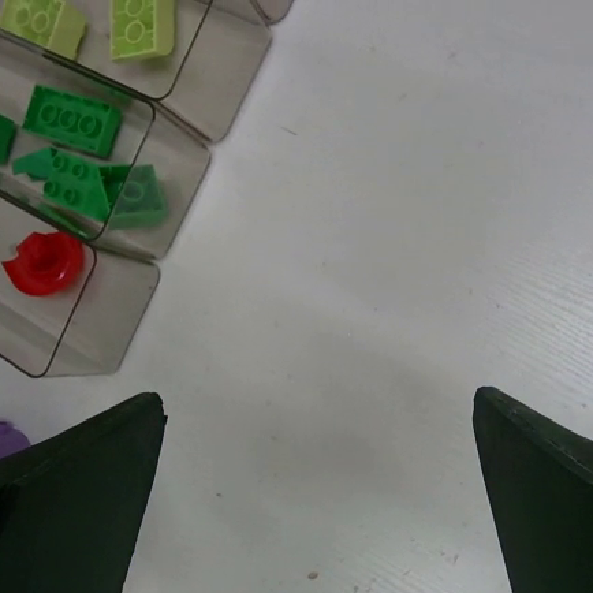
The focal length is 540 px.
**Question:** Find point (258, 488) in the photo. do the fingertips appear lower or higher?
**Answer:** Higher.

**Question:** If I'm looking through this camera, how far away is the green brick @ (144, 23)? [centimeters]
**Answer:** 31 centimetres.

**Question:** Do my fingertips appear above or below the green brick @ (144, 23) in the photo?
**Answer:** Below.

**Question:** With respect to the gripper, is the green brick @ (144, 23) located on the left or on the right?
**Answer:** Left.

